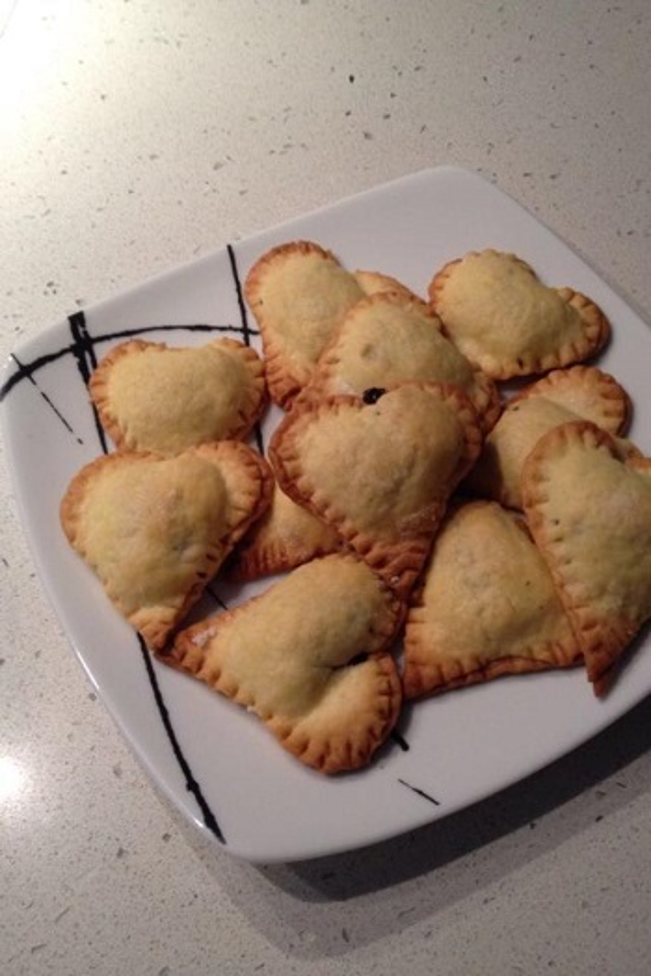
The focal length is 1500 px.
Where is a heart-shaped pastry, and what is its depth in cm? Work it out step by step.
Position in the image: (307, 660)
Edge pixels: (201, 621), (400, 696)
Size in pixels = sqrt((400 - 201)^2 + (696 - 621)^2) = 213 px
Actual size: about 7.5 cm
Depth = focal length * actual size / size in pixels = 1500 * 7.5 / 213 = 52.8 cm
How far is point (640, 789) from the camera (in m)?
0.547
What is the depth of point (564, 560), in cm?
53.4
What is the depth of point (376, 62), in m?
0.708
